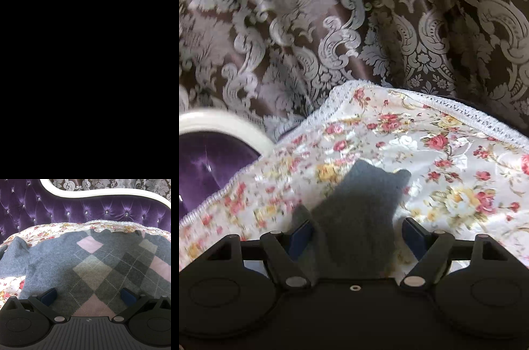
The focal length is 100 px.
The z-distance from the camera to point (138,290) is 12.4cm.
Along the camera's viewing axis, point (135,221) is 39.8cm out.
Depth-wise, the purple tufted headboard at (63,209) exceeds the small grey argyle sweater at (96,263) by 25.0cm.
